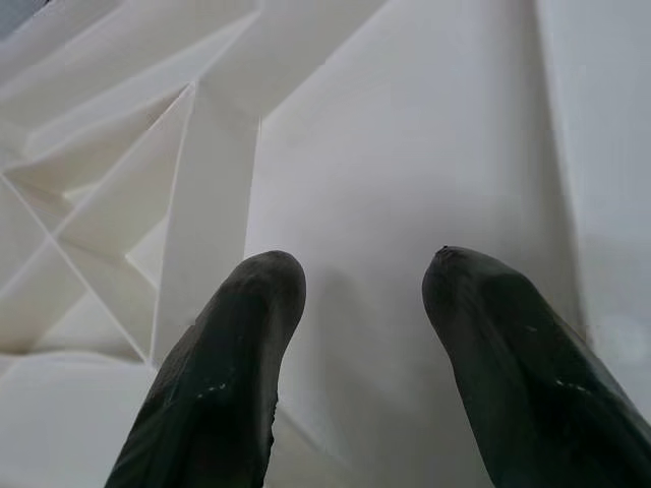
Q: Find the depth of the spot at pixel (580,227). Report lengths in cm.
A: 9 centimetres
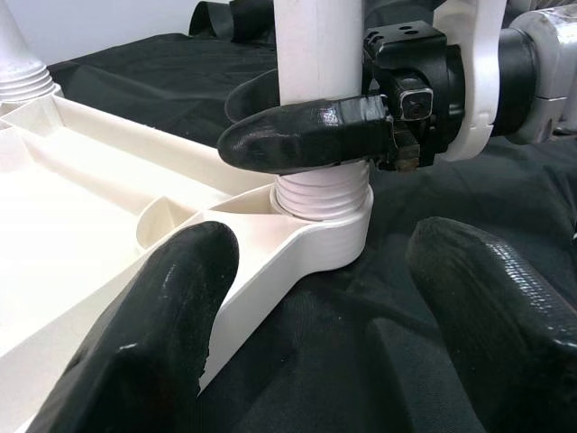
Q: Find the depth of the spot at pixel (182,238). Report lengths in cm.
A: 8 centimetres
